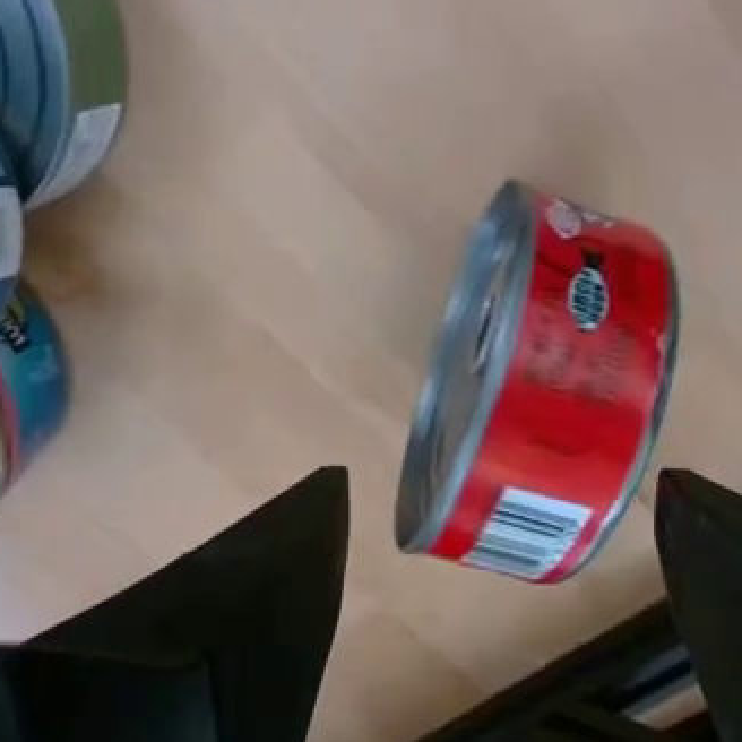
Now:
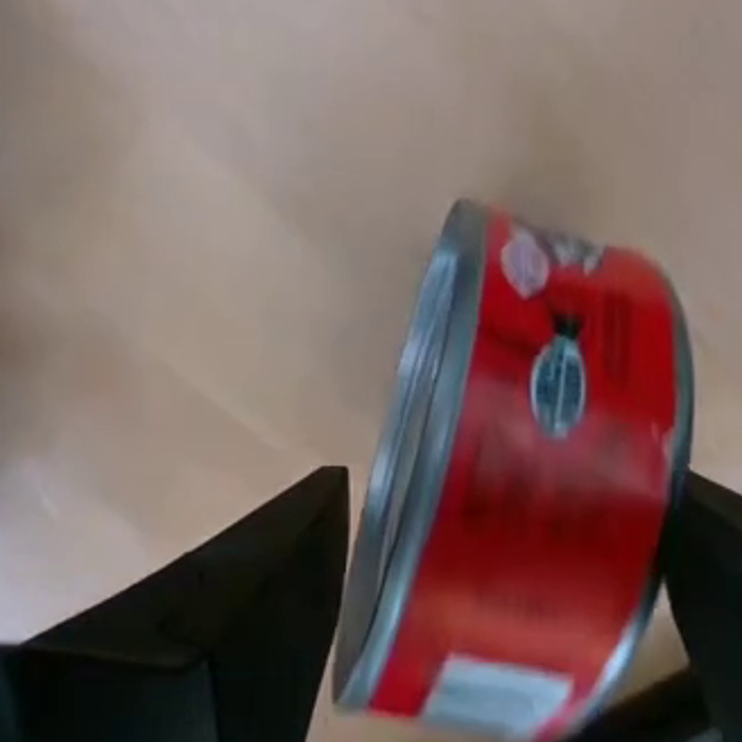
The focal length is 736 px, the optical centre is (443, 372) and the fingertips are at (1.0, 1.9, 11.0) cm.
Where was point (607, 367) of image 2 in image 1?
[621, 289]
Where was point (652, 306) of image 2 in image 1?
[655, 251]
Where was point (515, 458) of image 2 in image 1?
[559, 343]
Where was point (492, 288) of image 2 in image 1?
[542, 231]
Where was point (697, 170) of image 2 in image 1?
[686, 170]
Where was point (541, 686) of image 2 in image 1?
[570, 510]
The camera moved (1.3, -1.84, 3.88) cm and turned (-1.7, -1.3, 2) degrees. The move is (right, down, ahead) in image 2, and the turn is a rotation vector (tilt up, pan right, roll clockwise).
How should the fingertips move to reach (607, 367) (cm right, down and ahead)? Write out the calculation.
Match in image 1: (621, 289)
Lens distortion: small
With the camera's turn undone = (621, 289) rotated by (1.7, 1.3, -2) degrees = (636, 260)
Shift in y = 260 - 367 = -107 px
Pixels from centre = 260 - 372 = -112 px
Depth = (focal length × move down - pixels from centre × move ahead) / shift = (736 × (-1.84) - (-112) × 3.88) / (-107) = (-1354.24 - (-434.56)) / (-107) = -919.68 / (-107) = 8.6 cm
Right of the camera = (x - centre x) × depth / focal length = (607 - 443) × 8.6 / 736 = 1.9 cm
Down from the camera = (y - centre y) × depth / focal length = (367 - 372) × 8.6 / 736 = -0.1 cm
From the fingertips = (right, down, depth) - fingertips = (1.9, -0.1, 8.6) - (1.0, 1.9, 11.0) = (0.9, -2.0, -2.4) cm
Would closing now pinch that exact spot? no
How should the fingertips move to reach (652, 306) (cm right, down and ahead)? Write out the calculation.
Match in image 1: (655, 251)
Lens distortion: small
With the camera's turn undone = (655, 251) rotated by (1.7, 1.3, -2) degrees = (670, 220)
Shift in y = 220 - 306 = -86 px
Pixels from centre = 220 - 372 = -152 px
Depth = (focal length × move down - pixels from centre × move ahead) / shift = (736 × (-1.84) - (-152) × 3.88) / (-86) = (-1354.24 - (-589.76)) / (-86) = -764.48 / (-86) = 8.9 cm
Right of the camera = (x - centre x) × depth / focal length = (652 - 443) × 8.9 / 736 = 2.5 cm
Down from the camera = (y - centre y) × depth / focal length = (306 - 372) × 8.9 / 736 = -0.8 cm
From the fingertips = (right, down, depth) - fingertips = (2.5, -0.8, 8.9) - (1.0, 1.9, 11.0) = (1.5, -2.7, -2.1) cm
Would closing now pinch that exact spot? no
